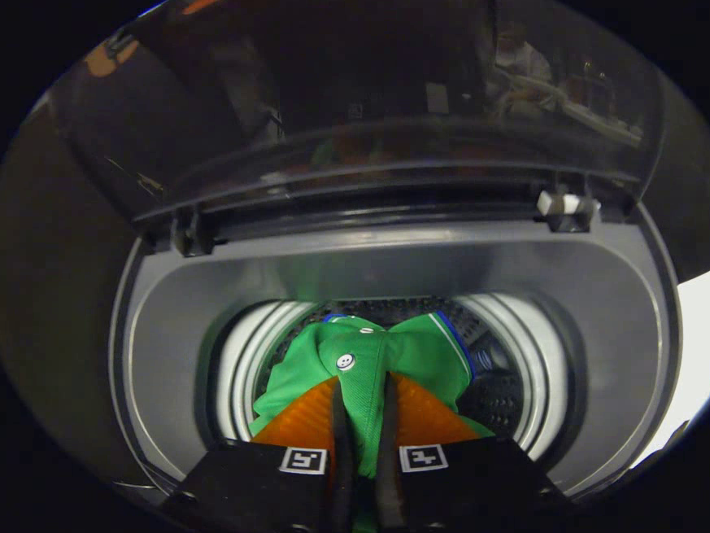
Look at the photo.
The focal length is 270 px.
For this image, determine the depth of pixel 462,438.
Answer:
76 millimetres or so.
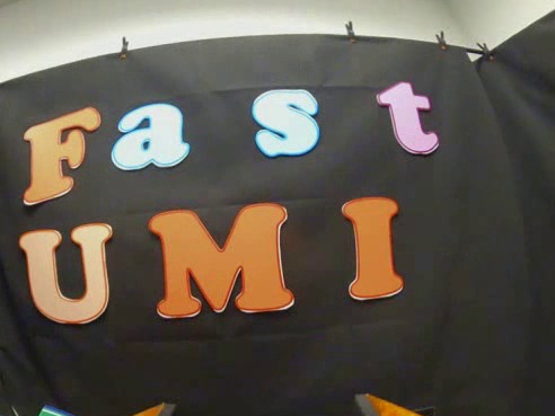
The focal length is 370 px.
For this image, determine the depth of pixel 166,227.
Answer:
1033 millimetres or so.
